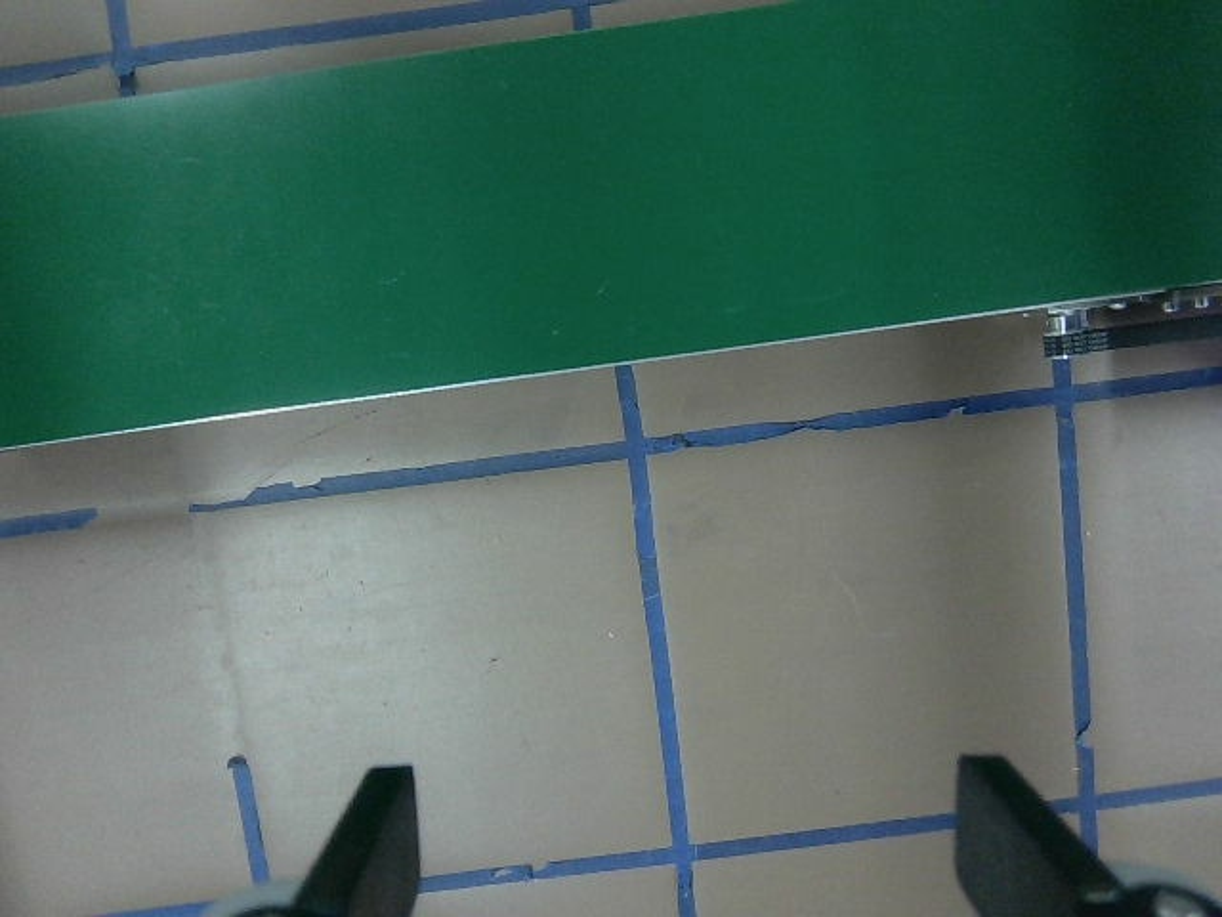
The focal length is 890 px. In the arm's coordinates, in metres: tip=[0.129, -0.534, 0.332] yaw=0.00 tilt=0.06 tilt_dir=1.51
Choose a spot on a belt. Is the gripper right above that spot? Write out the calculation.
Belt: pixel (573, 209)
Going straight down, the gripper lands at: (636, 533)
Error right in the picture ≈ -0.027 m
Error up in the picture ≈ 0.162 m
Picture right, in the arm's axes = (cos(yaw), sin(yaw)) = (cos(0.00), sin(0.00)) = (1.000, 0.000)
Picture up, in the arm's axes = (-sin(yaw), cos(yaw)) = (0.000, 1.000)
Move = error right × picture right + error up × picture up = -0.027 × (1.000, 0.000) + 0.162 × (0.000, 1.000) = (-0.027, 0.162) m
New position = tip + move = (0.129, -0.534) + (-0.027, 0.162) = (0.102, -0.372) m
Length of the move = √((-0.027)² + 0.162²) = 0.164 m
Lined up (within 0.02 m)? 0.164 ≥ 0.02, so no
